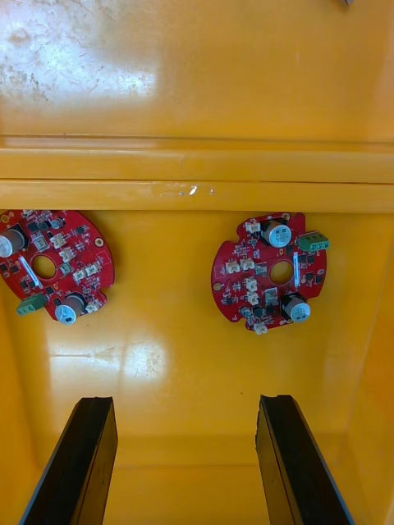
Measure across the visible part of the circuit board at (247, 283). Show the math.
Real size ≈ 7.4 cm
Edge pixels: (216, 301), (303, 251)
Apparent size = √((303 - 216)² + (301 - 251)²) = 100 px
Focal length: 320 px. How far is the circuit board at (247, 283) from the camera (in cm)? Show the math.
Distance = focal length · real size / apparent size = 320 · 7.4 / 100 = 23.7 cm
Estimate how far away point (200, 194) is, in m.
0.16
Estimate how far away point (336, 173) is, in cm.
16.1
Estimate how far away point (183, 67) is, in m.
0.20
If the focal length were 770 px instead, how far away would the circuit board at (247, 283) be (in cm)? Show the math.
Distance = focal length · real size / apparent size = 770 · 7.4 / 100 = 57.0 cm
